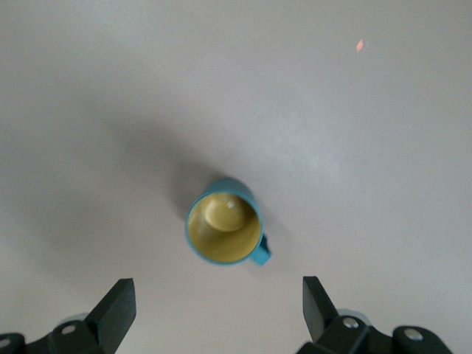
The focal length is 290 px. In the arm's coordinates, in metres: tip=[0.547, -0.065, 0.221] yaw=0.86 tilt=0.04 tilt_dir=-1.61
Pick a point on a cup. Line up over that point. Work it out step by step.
Cup: at (223, 221)
Going straight down, the gripper lands at: (232, 203)
Error right in the picture ≈ -0.012 m
Error up in the picture ≈ -0.023 m
Picture right, in the arm's axes = (cos(yaw), sin(yaw)) = (cos(0.86), sin(0.86)) = (0.652, 0.758)
Picture up, in the arm's axes = (-sin(yaw), cos(yaw)) = (-0.758, 0.652)
Move = error right · picture right + error up · picture up = -0.012 · (0.652, 0.758) + (-0.023) · (-0.758, 0.652) = (0.010, -0.024) m
Target = tip + move = (0.547, -0.065) + (0.010, -0.024) = (0.557, -0.089) m
Length of the move = √(0.010² + (-0.024)²) = 0.026 m
Lined up before moving (within 0.02 m)? 0.026 ≥ 0.02, so no
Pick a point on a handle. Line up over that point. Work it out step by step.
Handle: at (261, 254)
Going straight down, the gripper lands at: (232, 203)
Error right in the picture ≈ 0.032 m
Error up in the picture ≈ -0.041 m
Picture right, in the arm's axes = (cos(yaw), sin(yaw)) = (cos(0.86), sin(0.86)) = (0.652, 0.758)
Picture up, in the arm's axes = (-sin(yaw), cos(yaw)) = (-0.758, 0.652)
Move = error right · picture right + error up · picture up = 0.032 · (0.652, 0.758) + (-0.041) · (-0.758, 0.652) = (0.052, -0.002) m
Target = tip + move = (0.547, -0.065) + (0.052, -0.002) = (0.599, -0.067) m
Length of the move = √(0.052² + (-0.002)²) = 0.052 m
Lined up before moving (within 0.02 m)? 0.052 ≥ 0.02, so no
